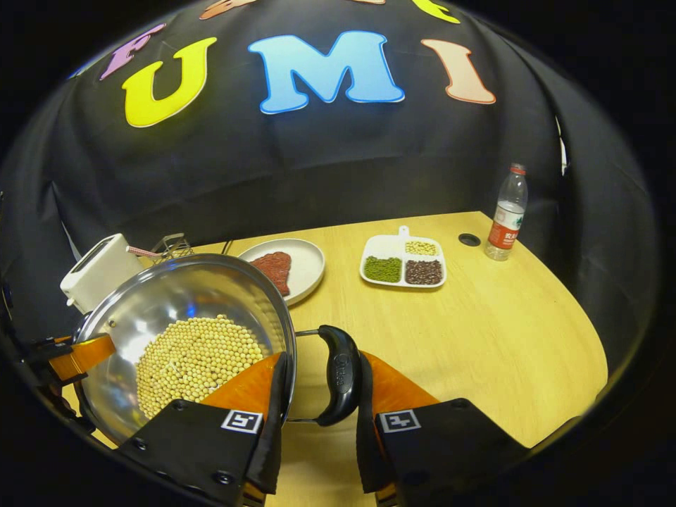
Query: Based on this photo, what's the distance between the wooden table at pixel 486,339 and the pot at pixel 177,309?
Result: 0.440 m
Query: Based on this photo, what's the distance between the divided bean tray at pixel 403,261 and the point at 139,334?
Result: 0.460 m
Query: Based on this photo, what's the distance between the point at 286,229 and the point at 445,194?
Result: 0.482 m
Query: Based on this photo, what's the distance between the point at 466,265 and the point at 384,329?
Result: 0.244 m
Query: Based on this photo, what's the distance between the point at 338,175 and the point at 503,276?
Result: 0.470 m
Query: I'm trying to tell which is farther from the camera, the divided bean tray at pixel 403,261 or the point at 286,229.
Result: the point at 286,229
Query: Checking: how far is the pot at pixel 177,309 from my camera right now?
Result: 0.235 m
